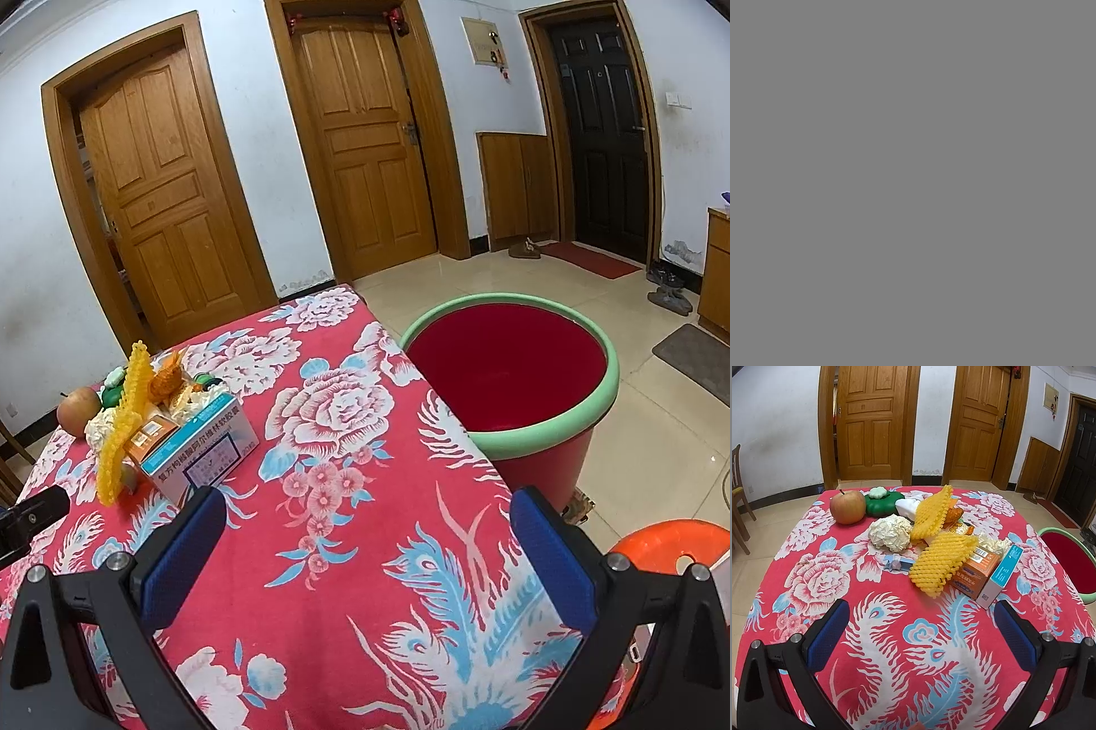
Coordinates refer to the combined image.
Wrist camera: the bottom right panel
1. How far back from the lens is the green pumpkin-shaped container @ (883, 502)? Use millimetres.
Roughly 334 millimetres from the viewpoint.
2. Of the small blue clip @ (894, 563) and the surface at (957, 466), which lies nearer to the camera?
The small blue clip @ (894, 563) is closer to the camera.
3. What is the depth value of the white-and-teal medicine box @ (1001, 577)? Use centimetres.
It's 16.9 centimetres away.
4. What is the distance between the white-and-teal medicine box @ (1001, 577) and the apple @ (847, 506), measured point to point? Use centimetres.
About 26.1 centimetres apart.
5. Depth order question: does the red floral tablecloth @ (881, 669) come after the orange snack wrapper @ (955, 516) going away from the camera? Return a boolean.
false
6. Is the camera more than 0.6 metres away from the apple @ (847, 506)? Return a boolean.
false
